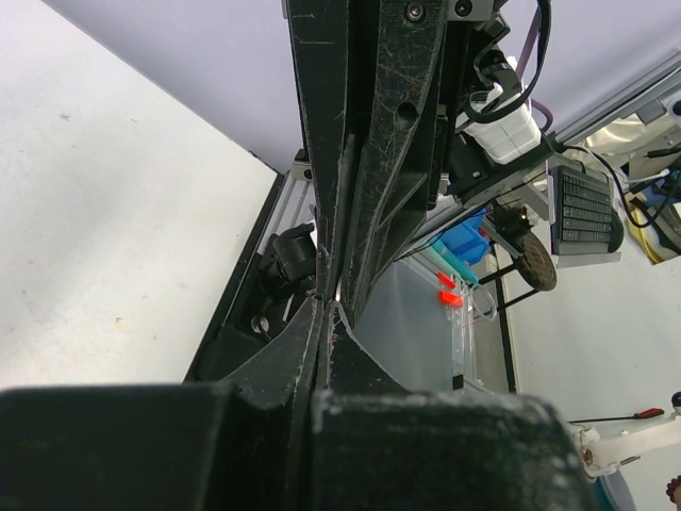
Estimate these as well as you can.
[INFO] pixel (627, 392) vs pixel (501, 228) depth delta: 54.6 cm
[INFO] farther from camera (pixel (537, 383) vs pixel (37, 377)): pixel (537, 383)
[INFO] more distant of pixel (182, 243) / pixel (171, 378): pixel (182, 243)
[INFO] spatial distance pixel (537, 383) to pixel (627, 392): 45.4 cm
